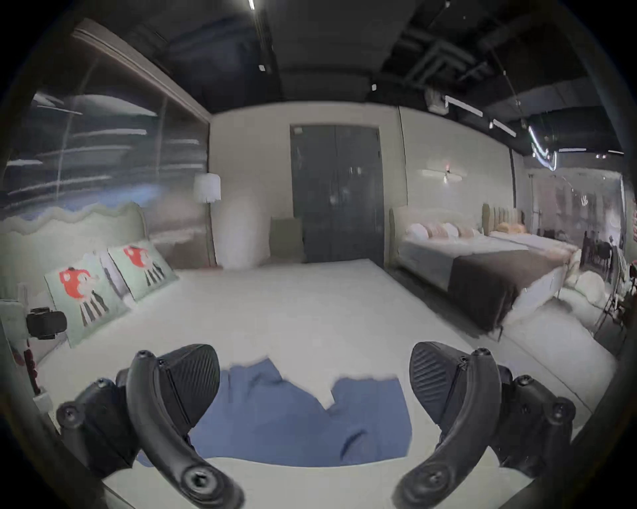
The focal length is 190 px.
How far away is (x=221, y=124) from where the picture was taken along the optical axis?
2.38 m

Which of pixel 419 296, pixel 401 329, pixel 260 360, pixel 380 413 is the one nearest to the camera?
pixel 380 413

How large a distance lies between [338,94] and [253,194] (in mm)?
2101

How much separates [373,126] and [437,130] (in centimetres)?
136.5

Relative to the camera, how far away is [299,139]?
255.5 cm

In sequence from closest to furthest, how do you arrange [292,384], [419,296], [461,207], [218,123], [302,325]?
1. [292,384]
2. [302,325]
3. [419,296]
4. [218,123]
5. [461,207]

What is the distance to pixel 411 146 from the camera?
2.64m

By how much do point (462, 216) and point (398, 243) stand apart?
1501 millimetres

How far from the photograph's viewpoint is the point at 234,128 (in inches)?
95.23

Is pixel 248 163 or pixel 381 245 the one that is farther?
pixel 381 245

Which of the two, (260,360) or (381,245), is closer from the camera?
(260,360)

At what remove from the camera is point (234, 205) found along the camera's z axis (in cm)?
267.9

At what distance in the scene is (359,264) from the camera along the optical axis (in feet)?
4.39

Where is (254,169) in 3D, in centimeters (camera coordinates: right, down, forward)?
(-98.2, -133.1, 260.2)

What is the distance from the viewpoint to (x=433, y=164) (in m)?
2.73

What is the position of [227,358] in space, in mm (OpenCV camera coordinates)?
(-261, 294, 446)

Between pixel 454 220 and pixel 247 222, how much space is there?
3.48 meters

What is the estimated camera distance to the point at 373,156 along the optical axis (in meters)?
2.69

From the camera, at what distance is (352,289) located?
91.4 cm

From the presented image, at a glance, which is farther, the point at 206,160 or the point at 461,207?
the point at 461,207

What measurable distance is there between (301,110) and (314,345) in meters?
3.23

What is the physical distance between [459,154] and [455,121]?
31.63 inches

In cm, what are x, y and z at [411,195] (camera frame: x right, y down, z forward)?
(157.1, -102.3, 282.6)
